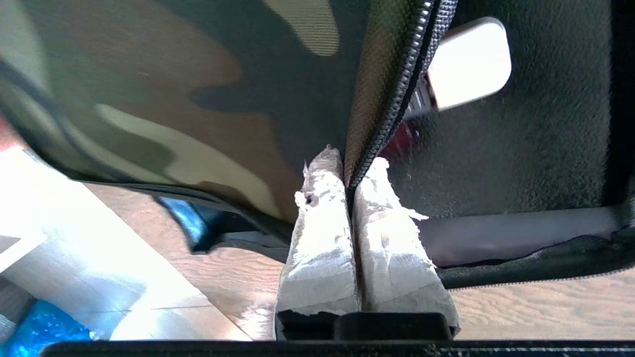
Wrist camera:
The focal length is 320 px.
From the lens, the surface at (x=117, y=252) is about 77.6 centimeters away.
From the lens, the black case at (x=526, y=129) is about 27.4 centimeters away.
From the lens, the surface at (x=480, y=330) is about 44.5 centimeters away.
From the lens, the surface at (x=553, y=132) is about 27.0 centimeters away.
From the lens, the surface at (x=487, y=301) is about 40.7 centimeters away.
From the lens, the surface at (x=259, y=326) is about 72.2 centimeters away.
